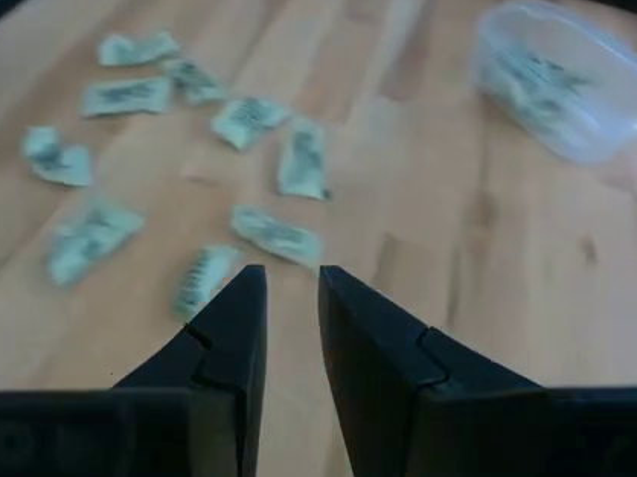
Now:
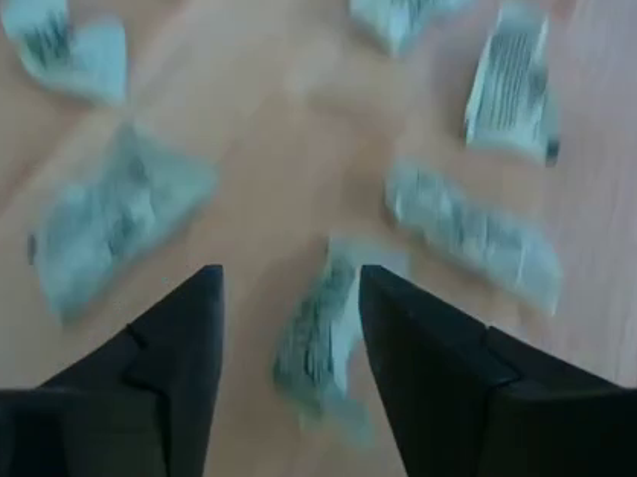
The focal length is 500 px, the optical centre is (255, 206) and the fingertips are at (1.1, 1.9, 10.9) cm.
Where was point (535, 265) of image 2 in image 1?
[308, 250]
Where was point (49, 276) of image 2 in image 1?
[55, 269]
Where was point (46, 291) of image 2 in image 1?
[54, 277]
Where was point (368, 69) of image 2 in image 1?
[225, 159]
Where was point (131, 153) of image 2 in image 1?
[95, 210]
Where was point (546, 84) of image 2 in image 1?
[321, 159]
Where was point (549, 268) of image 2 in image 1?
[316, 251]
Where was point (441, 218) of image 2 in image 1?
[260, 231]
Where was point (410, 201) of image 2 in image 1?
[244, 224]
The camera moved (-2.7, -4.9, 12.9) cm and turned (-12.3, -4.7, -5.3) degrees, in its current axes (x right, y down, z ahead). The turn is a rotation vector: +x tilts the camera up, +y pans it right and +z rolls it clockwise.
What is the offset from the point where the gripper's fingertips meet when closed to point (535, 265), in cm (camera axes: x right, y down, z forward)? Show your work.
In image 1: (308, 250)
Lens distortion: small
Corrected for the turn = (308, 250) rotated by (12.3, 4.7, 5.3) degrees = (351, 149)
Parallax in x = 351 - 535 = -184 px
Pixels from centre = 351 - 255 = 96 px
Depth = (focal length * move right - pixels from centre * move ahead) / parallax = (500 * (-2.7) - 96 * 12.9) / (-184) = (-1350 - 1238.4) / (-184) = -2588.4 / (-184) = 14.1 cm
Right of the camera = (x - centre x) * depth / focal length = (535 - 255) * 14.1 / 500 = 7.9 cm
Down from the camera = (y - centre y) * depth / focal length = (265 - 206) * 14.1 / 500 = 1.7 cm
Offset = (right, down, depth) - fingertips = (7.9, 1.7, 14.1) - (1.1, 1.9, 10.9) = (6.8, -0.2, 3.2) cm
Would the fingertips close on that exact spot? no
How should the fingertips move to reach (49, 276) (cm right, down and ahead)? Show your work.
In image 1: (55, 269)
Lens distortion: small
Corrected for the turn = (55, 269) rotated by (12.3, 4.7, 5.3) degrees = (101, 145)
Parallax in y = 145 - 276 = -131 px
Pixels from centre = 145 - 206 = -61 px
Depth = (focal length * move down - pixels from centre * move ahead) / parallax = (500 * (-4.9) - (-61) * 12.9) / (-131) = (-2450 - (-786.9)) / (-131) = -1663.1 / (-131) = 12.7 cm
Right of the camera = (x - centre x) * depth / focal length = (49 - 255) * 12.7 / 500 = -5.2 cm
Down from the camera = (y - centre y) * depth / focal length = (276 - 206) * 12.7 / 500 = 1.8 cm
Offset = (right, down, depth) - fingertips = (-5.2, 1.8, 12.7) - (1.1, 1.9, 10.9) = (-6.3, -0.1, 1.8) cm
Would the fingertips close on that exact spot? no
